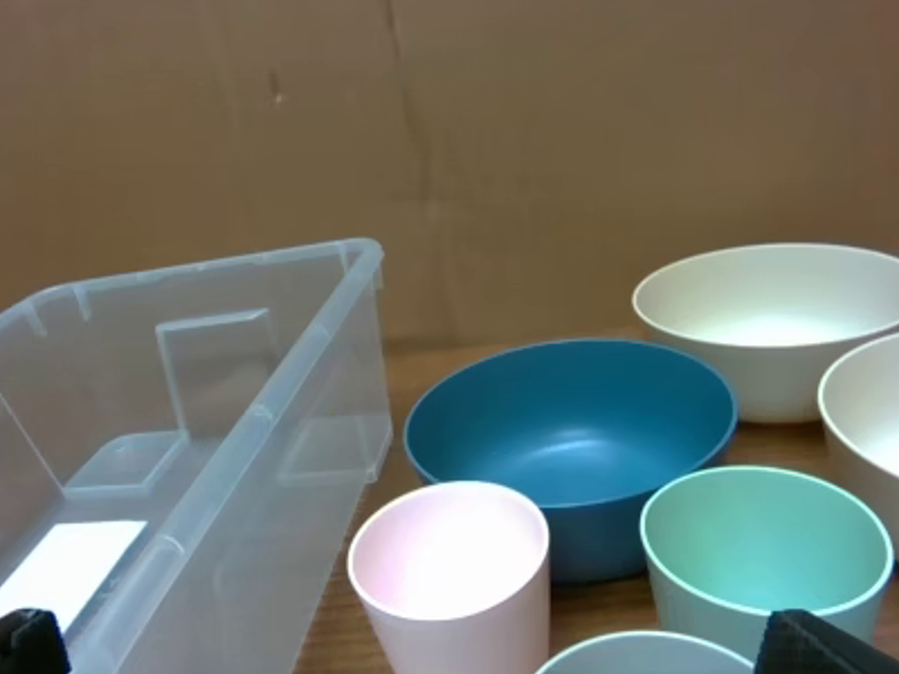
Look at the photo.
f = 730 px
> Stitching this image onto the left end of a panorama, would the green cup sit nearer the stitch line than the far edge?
yes
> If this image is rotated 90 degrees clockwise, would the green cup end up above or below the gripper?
below
